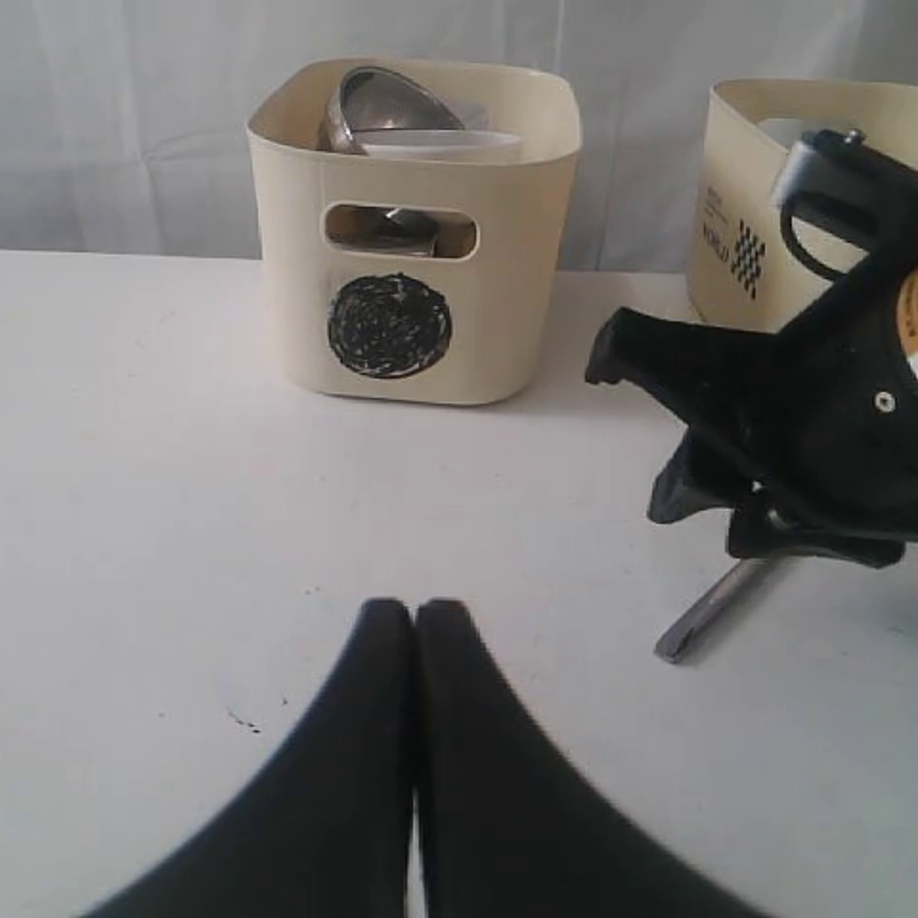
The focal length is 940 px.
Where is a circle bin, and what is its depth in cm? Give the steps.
Location: (444, 326)
Edges: (258, 221), (558, 240)
Span in the image = √((558 - 258)² + (240 - 221)²) = 301 px
Real span ≈ 17.6 cm
Depth = focal length · real span / span in the image = 940 · 17.6 / 301 = 55.0 cm
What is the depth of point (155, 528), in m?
0.471
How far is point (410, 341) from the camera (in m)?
0.556
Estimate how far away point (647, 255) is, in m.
0.817
